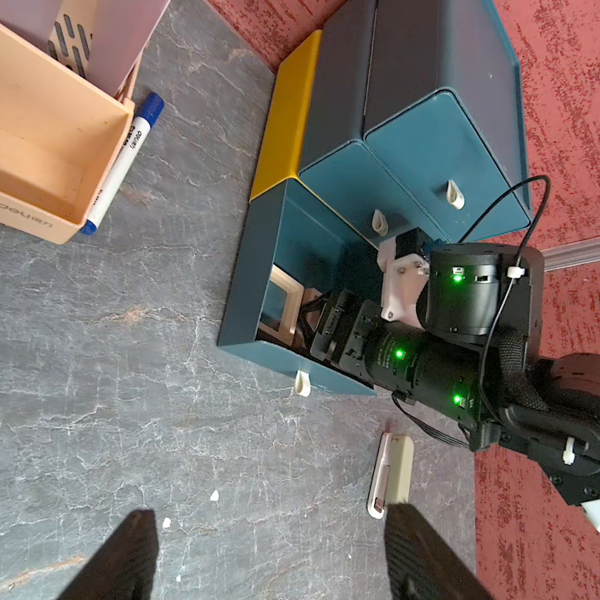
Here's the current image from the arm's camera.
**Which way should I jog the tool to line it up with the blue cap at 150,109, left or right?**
Left

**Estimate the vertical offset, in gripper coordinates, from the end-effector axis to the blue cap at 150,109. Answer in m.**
Up by 0.084m

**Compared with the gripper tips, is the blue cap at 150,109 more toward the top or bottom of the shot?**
Top

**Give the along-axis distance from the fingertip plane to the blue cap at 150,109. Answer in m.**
0.319m

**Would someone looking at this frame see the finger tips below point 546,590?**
No

